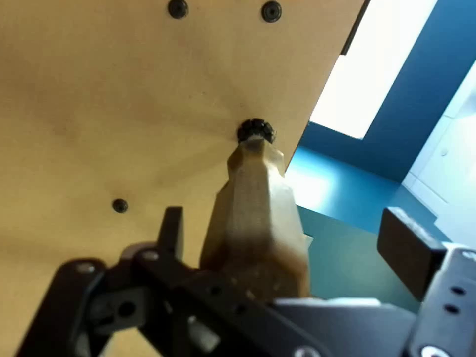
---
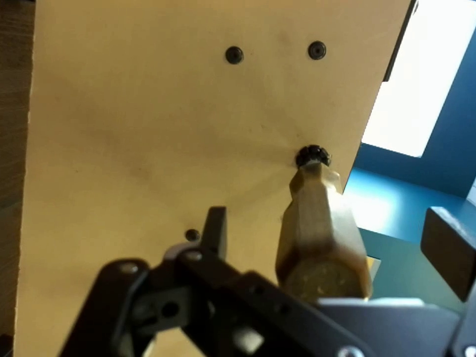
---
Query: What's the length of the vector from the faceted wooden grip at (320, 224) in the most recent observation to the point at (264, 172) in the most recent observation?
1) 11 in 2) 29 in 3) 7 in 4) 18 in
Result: 3
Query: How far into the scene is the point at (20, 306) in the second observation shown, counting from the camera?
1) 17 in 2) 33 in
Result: 1
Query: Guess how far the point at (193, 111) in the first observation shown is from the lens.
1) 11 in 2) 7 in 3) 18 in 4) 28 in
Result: 1
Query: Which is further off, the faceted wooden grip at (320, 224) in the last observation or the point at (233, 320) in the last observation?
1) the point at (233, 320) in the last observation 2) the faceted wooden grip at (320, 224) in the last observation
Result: 2
